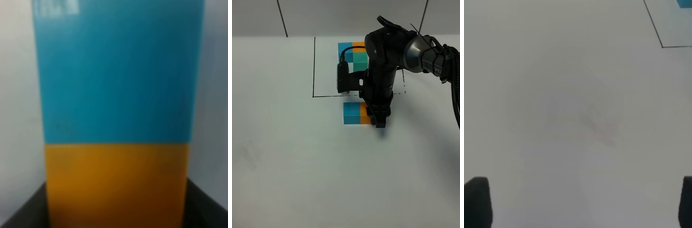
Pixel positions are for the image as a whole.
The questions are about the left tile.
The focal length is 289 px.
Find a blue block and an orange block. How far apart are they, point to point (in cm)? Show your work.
Blue block: pixel (116, 71), depth ~ 7.2 cm
Orange block: pixel (116, 185), depth ~ 8.3 cm
Gap in the image plane ~ 3.1 cm
Depth gap = 8.3 - 7.2 = 1.1 cm
Total distance = sqrt(gap in the image plane**2 + depth gap**2) = sqrt(3.1**2 + 1.1**2) = 3.3 cm
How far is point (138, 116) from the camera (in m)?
0.076
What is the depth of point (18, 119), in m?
0.114
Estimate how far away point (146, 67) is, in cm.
7.3
